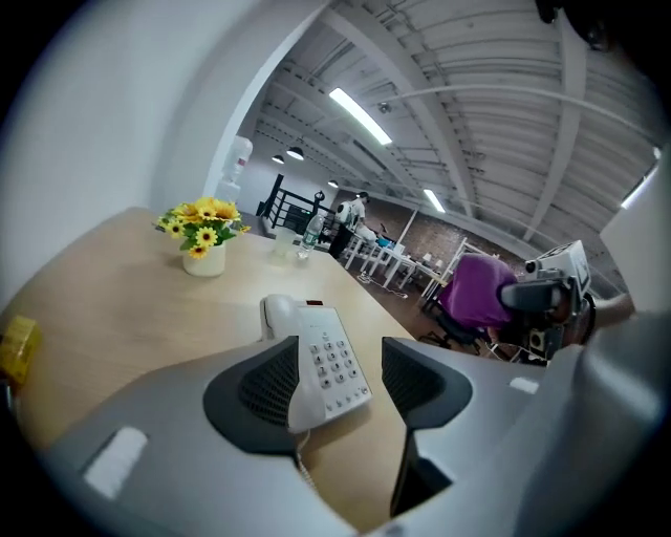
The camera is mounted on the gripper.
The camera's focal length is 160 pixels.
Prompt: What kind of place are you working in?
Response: An open-plan office

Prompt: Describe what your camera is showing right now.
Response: My gripper is reaching over a light wooden desk toward a white corded telephone, with a pot of yellow flowers nearby and an open room with desks and a purple-backed chair beyond.

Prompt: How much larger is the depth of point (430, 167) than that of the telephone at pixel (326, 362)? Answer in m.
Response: 2.80

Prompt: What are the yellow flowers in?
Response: A small white pot

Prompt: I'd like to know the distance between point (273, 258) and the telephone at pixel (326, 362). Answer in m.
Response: 0.45

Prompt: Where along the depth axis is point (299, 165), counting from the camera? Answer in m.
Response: 5.01

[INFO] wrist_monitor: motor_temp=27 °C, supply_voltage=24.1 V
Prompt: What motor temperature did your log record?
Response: The log recorded a motor temperature of 27 °C.

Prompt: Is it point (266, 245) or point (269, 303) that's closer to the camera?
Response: point (269, 303)

